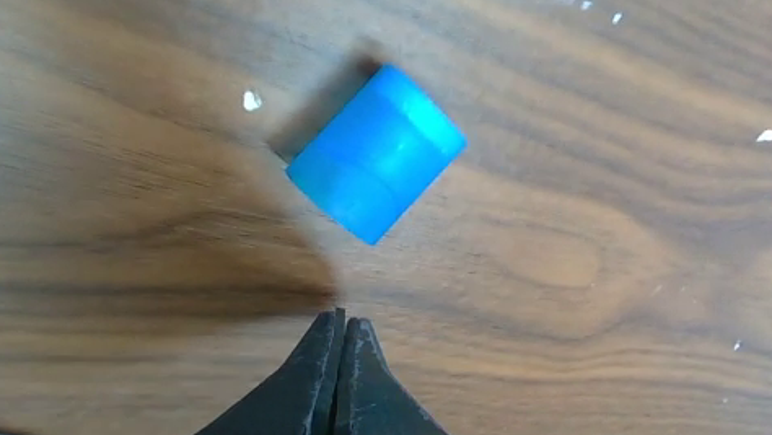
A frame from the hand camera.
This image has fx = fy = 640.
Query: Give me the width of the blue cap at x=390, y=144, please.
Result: 3.1 centimetres
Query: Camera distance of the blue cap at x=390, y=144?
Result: 12.5 centimetres
